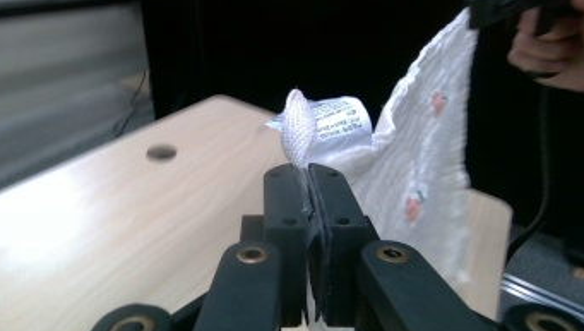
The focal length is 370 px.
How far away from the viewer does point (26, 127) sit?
148.4 centimeters
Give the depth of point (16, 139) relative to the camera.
146.3 centimeters
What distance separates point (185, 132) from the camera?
66.5 centimeters
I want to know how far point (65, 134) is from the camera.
165.4 centimeters
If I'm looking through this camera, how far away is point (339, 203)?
8.8 centimeters
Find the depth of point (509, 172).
117.3 centimeters
